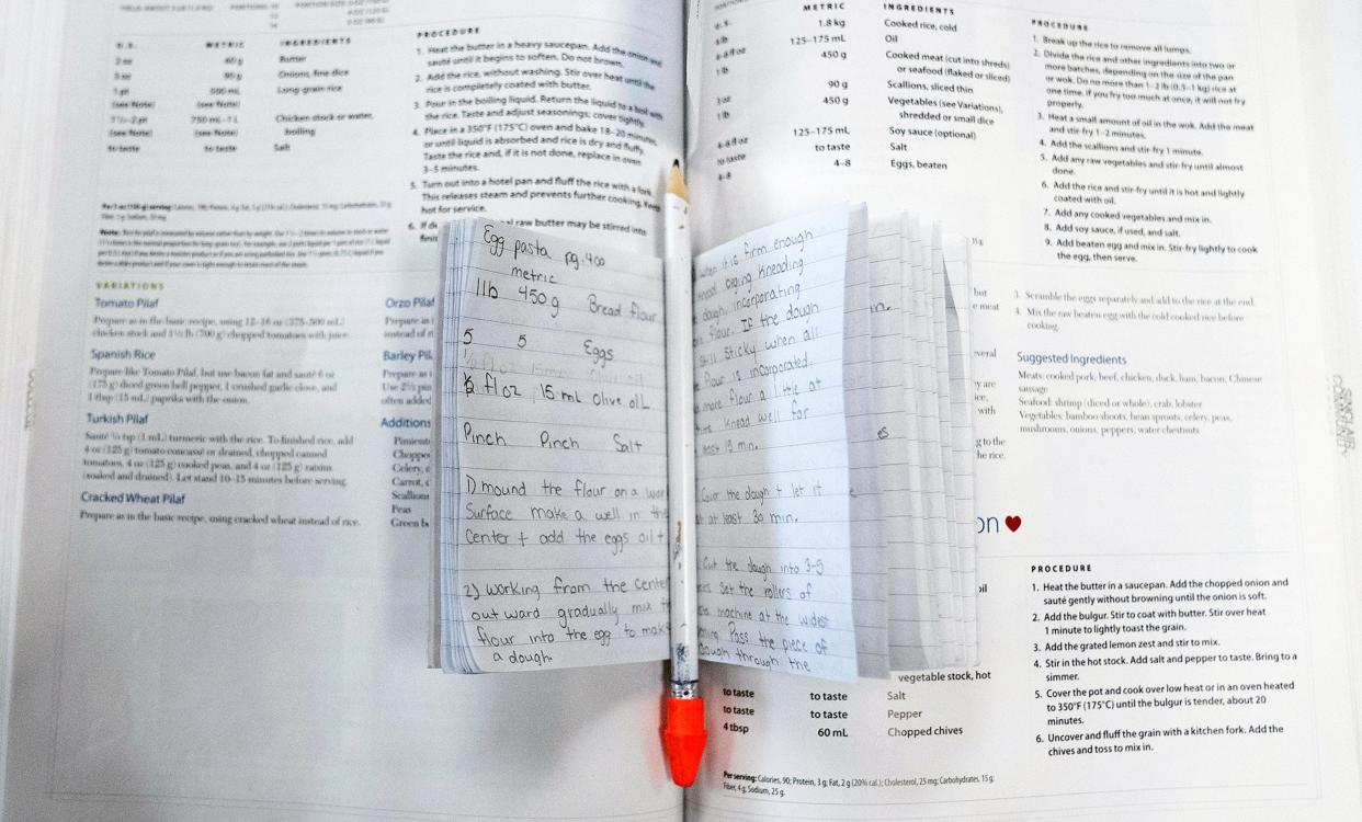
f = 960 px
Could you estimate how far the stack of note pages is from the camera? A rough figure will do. Its depth is about 26 cm.
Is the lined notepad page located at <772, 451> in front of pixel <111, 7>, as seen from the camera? yes
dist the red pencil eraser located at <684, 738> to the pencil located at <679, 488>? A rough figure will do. The distance is about 7 cm.
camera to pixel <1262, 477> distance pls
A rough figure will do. 29 cm or so.
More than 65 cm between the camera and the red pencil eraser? no
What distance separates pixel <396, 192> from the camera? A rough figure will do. About 29 cm.
